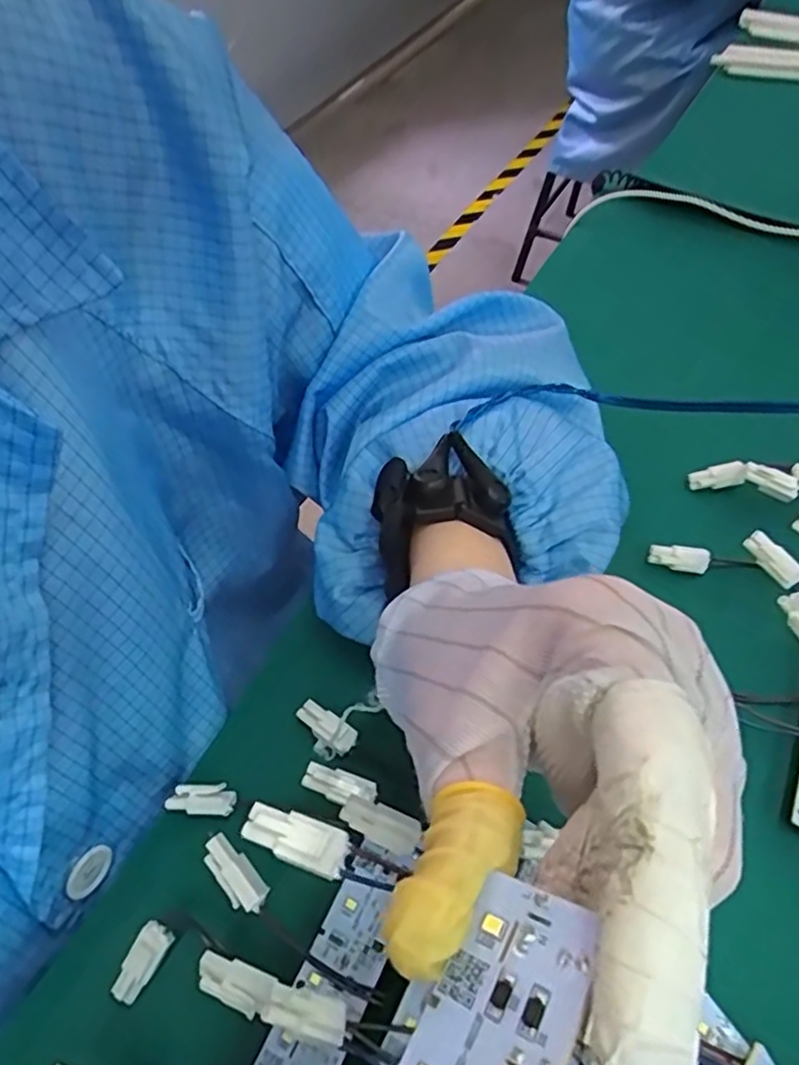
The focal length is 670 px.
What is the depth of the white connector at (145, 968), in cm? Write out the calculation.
Edge pixels: (163, 925), (117, 1002)
Physical span ≈ 3.0 cm
Span in the image = √((163 − 117)² + (1002 − 925)²) = 90 px
Distance = focal length × physical span / span in the image = 670 × 3.0 / 90 = 22.3 cm
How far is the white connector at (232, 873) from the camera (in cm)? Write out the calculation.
Edge pixels: (207, 840), (260, 910)
Physical span ≈ 2.9 cm
Span in the image = √((260 − 207)² + (910 − 840)²) = 88 px
Distance = focal length × physical span / span in the image = 670 × 2.9 / 88 = 22.1 cm
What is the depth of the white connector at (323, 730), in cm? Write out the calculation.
Edge pixels: (302, 705), (346, 753)
Physical span ≈ 2.7 cm
Span in the image = √((346 − 302)² + (753 − 705)²) = 65 px
Distance = focal length × physical span / span in the image = 670 × 2.7 / 65 = 27.8 cm
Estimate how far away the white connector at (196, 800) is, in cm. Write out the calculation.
Edge pixels: (166, 799), (236, 802)
Physical span ≈ 2.7 cm
Span in the image = √((236 − 166)² + (802 − 799)²) = 70 px
Distance = focal length × physical span / span in the image = 670 × 2.7 / 70 = 25.8 cm
